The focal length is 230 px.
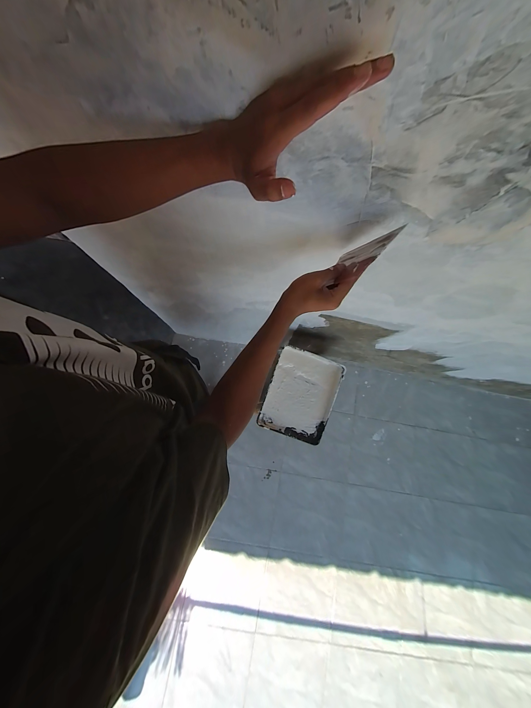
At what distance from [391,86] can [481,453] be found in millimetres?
1850

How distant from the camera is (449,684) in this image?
3.475 ft

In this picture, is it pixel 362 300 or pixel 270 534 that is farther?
pixel 270 534

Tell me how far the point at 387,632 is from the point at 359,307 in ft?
5.20

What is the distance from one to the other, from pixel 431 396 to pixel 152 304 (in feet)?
5.35

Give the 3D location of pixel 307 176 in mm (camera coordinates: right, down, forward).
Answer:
(59, -248, 326)

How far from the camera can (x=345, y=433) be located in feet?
4.58

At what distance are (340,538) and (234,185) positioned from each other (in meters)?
1.63

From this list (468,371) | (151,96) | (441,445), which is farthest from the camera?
(441,445)

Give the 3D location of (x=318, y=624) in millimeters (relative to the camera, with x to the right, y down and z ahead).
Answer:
(258, 1325, 1142)

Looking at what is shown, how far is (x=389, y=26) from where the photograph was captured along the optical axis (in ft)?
0.62

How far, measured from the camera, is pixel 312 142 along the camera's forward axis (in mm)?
283

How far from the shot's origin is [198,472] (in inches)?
10.76

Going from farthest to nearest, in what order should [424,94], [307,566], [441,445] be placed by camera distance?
1. [441,445]
2. [307,566]
3. [424,94]

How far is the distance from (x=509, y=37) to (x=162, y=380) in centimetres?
55.8

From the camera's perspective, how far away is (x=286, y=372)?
0.99 metres

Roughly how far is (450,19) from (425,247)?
0.28 m

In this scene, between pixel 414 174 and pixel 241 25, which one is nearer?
pixel 241 25

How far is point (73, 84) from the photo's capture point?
0.27m

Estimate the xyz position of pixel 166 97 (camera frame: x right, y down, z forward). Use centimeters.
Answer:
(-11.2, -29.0, 26.4)

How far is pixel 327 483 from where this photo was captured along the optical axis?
132.7 cm

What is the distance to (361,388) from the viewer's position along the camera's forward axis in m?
1.44

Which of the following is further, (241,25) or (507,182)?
(507,182)
